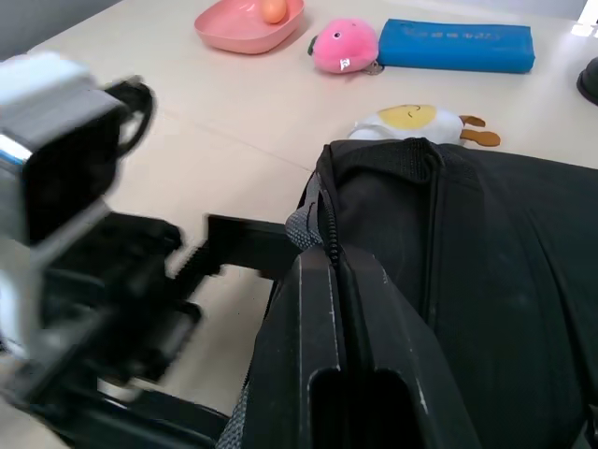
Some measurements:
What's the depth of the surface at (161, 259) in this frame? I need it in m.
About 0.139 m
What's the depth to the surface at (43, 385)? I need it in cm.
About 11.2 cm
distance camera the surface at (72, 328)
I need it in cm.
About 12.2 cm
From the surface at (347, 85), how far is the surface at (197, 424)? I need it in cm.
About 41.6 cm
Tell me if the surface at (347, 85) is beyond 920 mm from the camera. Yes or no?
No
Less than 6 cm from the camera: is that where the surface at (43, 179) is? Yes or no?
No
